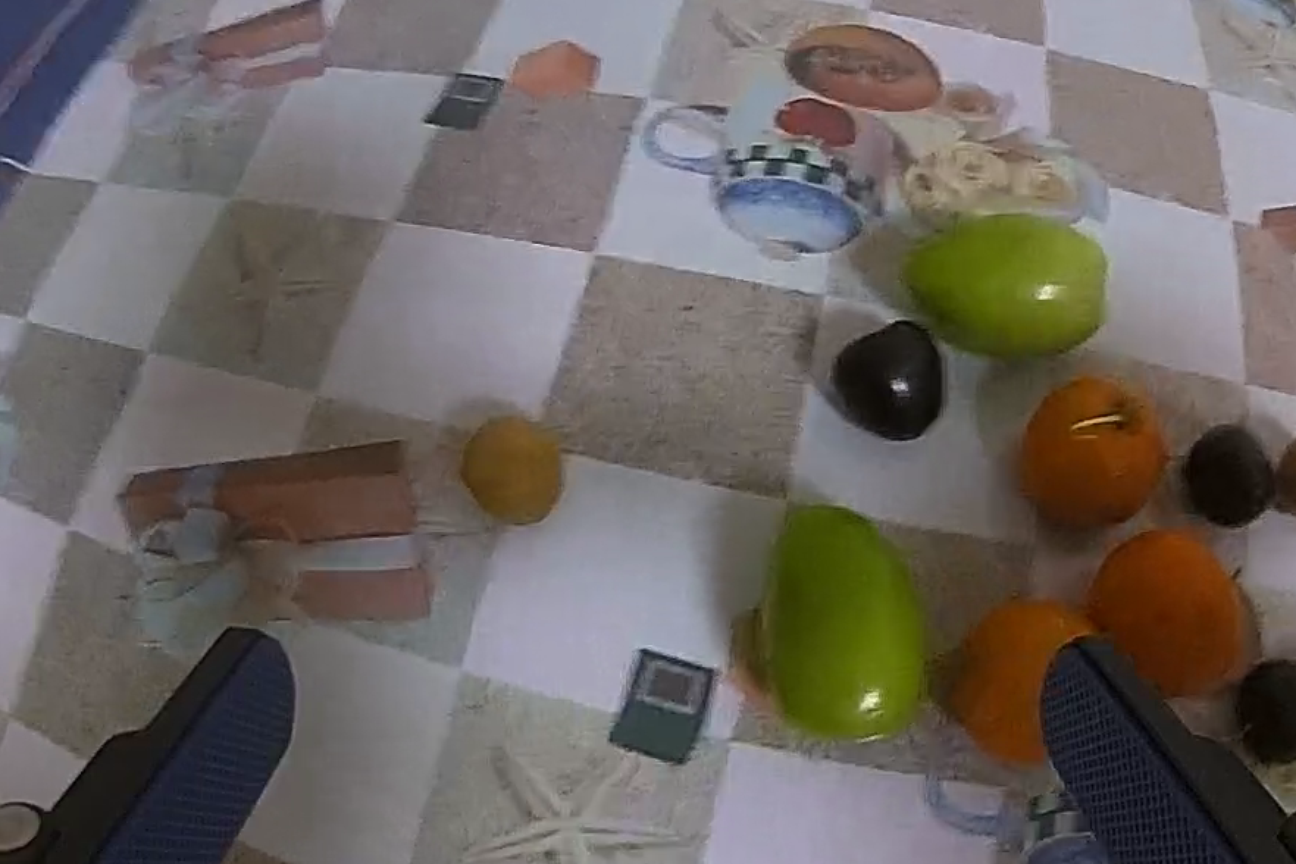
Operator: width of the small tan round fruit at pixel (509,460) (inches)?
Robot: 0.9 in
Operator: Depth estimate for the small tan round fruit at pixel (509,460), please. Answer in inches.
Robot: 8.1 in
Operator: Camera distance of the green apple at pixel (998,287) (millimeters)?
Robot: 210 mm
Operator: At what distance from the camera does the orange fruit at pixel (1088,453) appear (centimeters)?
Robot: 19.0 cm
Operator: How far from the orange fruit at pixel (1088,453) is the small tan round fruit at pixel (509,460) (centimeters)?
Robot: 13.3 cm
